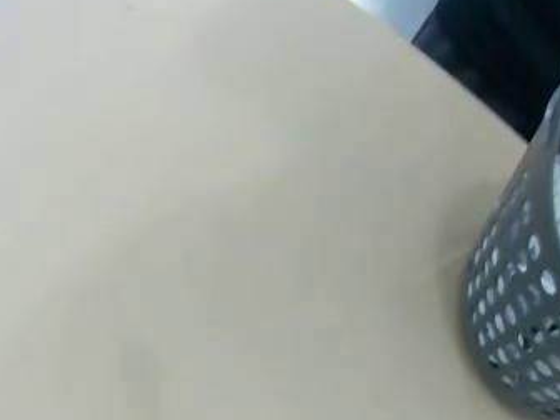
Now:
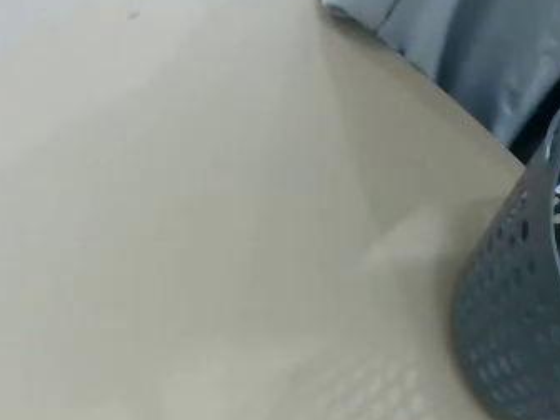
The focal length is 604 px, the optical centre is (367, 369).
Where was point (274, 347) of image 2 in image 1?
[279, 338]
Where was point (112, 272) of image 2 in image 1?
[114, 266]
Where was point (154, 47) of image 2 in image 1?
[151, 39]
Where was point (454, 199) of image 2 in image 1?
[459, 183]
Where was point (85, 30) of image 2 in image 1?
[82, 24]
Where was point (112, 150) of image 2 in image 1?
[111, 144]
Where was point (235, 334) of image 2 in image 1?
[240, 325]
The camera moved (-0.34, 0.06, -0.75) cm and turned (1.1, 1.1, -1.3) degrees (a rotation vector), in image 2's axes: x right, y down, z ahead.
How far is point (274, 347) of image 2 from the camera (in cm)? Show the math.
Same point in image 1: (279, 338)
Lens distortion: small
Without the rotation = (279, 338) rotated by (-1.1, -1.1, 1.3) degrees = (268, 347)
Shift in x = 268 - 274 = -6 px, too small to triangulate
Estimated depth ≈ 47.2 cm
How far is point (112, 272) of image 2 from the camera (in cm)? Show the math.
Same point in image 1: (114, 266)
Lens distortion: too large to triangulate
Estimated depth ≈ 45.1 cm
